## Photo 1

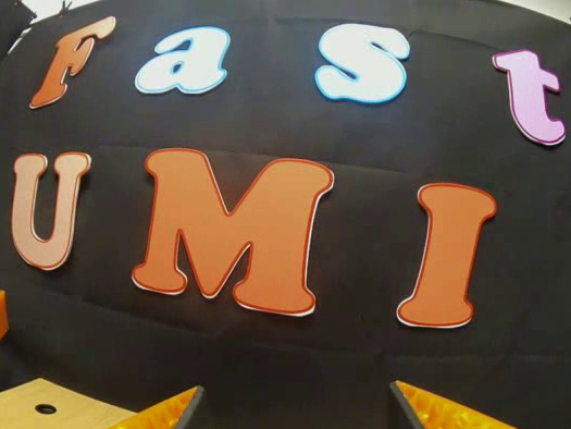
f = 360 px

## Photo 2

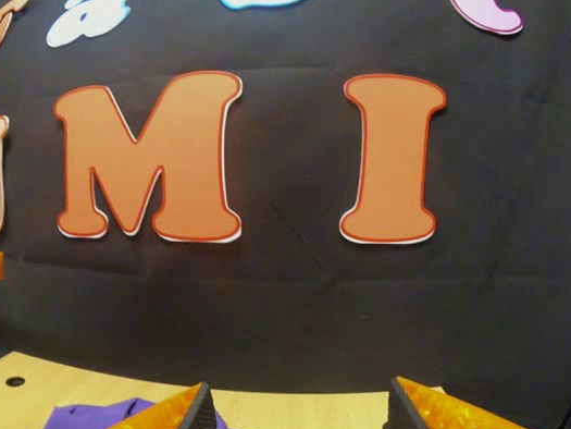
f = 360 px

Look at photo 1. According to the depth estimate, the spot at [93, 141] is 654 mm from the camera.
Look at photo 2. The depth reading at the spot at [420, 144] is 498 mm.
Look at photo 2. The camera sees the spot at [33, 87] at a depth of 518 mm.
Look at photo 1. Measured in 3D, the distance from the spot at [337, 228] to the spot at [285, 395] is 395 mm.
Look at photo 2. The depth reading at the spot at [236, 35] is 484 mm.
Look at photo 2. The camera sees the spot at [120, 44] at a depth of 498 mm.
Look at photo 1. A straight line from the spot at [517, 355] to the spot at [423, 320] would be 259 mm long.
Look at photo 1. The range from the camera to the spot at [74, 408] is 591 mm.
